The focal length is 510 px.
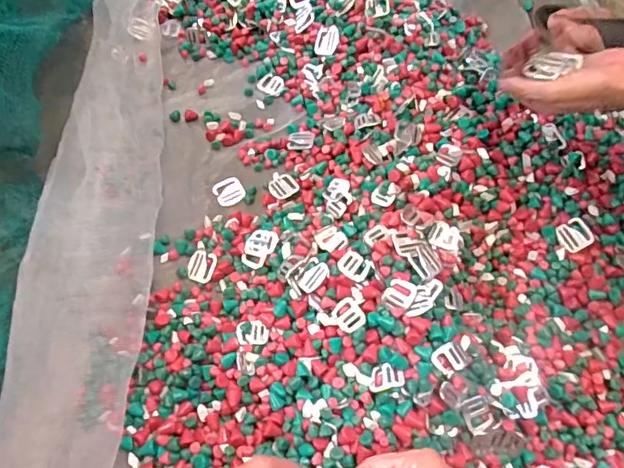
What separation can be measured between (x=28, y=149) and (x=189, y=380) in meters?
0.329

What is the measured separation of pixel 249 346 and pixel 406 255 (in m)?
0.184

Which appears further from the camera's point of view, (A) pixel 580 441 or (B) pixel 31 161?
(B) pixel 31 161

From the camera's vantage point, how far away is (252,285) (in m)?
0.546

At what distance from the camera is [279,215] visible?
590 mm

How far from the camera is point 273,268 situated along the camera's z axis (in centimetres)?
54.3

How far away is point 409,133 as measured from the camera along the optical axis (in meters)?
0.600

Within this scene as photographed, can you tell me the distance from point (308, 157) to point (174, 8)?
29.6 cm

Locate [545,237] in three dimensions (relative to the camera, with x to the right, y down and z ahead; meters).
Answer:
(0.259, 0.004, 0.577)

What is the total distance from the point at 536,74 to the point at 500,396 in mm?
319

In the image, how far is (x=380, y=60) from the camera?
2.167 ft

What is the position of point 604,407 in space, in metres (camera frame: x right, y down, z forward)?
(0.297, 0.176, 0.530)

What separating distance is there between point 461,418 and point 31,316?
0.408 m

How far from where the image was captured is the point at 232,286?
54.7cm

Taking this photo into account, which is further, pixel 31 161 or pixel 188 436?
pixel 31 161

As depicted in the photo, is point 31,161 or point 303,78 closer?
point 31,161

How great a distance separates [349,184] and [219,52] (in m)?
0.274

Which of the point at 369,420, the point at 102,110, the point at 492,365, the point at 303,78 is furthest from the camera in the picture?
the point at 303,78

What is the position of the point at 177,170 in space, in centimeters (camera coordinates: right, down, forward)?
(-16.1, -7.6, 59.8)

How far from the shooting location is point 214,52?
0.689 meters

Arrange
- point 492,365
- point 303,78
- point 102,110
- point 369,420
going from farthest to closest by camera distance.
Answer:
point 303,78
point 102,110
point 492,365
point 369,420

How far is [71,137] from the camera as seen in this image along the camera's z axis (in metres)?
0.563

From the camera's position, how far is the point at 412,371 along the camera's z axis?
47.1 centimetres
